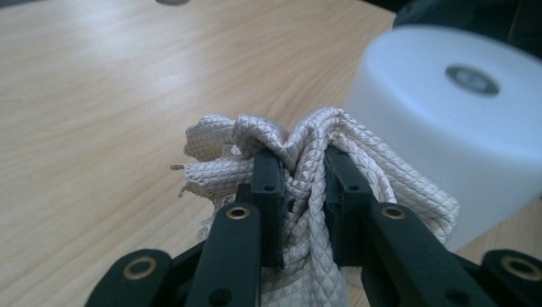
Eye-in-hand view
What depth does the camera see the surface at column 299, row 56 at, in centimetres?
32.9
Estimate the real-world distance between the surface at column 487, row 100 and the surface at column 495, row 14. [centimetres]
6.4
Is the surface at column 22, row 152 or is the crumpled white quilted cloth at pixel column 301, row 173 the farther one from the camera?
surface at column 22, row 152
How far does the surface at column 495, row 14 lie from the point of view of this shot, in centimetres?
12.6
Checking: how far is the surface at column 487, row 100 from my camera right now, in centimetres?
9.3
I'm wondering how far the surface at column 299, row 56 is from the crumpled white quilted cloth at pixel column 301, row 173. [centimetres]
26.8
What is the depth value of the surface at column 352, row 23, in centimetres?
41.0
